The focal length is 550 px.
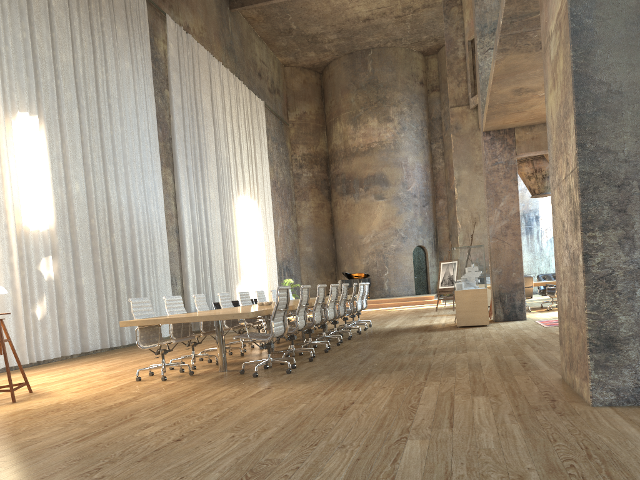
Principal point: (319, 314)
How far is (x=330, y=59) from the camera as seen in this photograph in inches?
1003

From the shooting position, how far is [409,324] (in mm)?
12566

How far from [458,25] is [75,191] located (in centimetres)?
1347

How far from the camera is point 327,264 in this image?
2703cm

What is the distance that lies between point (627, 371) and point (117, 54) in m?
12.6

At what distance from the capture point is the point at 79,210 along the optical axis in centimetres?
1088

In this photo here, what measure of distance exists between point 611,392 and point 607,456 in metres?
1.13

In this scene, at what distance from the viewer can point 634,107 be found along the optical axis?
3587mm

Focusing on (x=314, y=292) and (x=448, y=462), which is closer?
(x=448, y=462)

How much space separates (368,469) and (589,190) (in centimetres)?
241

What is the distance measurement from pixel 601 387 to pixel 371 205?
2206 centimetres

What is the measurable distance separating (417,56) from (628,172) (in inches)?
964

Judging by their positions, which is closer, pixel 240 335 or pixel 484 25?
pixel 240 335

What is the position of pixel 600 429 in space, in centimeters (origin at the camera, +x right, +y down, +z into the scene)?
(164, 68, 321)

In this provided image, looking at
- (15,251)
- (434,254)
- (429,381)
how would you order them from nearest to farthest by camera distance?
1. (429,381)
2. (15,251)
3. (434,254)

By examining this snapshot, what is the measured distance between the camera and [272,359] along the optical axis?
258 inches

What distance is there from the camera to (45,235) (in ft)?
32.4

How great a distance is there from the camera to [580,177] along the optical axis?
12.1 feet

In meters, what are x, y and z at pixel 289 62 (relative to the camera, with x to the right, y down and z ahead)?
(-1.41, -11.69, 25.47)

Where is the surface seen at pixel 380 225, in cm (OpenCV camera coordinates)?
(278, -403, 2506)

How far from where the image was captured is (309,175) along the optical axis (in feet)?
86.8

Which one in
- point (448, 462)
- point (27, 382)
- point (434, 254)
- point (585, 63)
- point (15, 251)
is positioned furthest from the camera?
point (434, 254)

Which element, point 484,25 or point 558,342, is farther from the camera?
point 484,25
